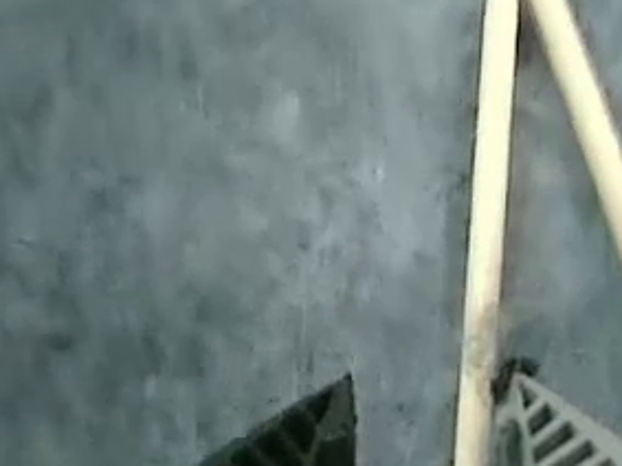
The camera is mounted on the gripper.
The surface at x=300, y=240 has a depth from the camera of 16.8 cm.
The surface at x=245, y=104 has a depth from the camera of 17.4 cm.
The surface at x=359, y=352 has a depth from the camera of 16.4 cm.
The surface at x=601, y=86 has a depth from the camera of 16.6 cm.
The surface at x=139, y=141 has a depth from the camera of 17.5 cm.
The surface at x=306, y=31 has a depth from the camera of 17.5 cm.
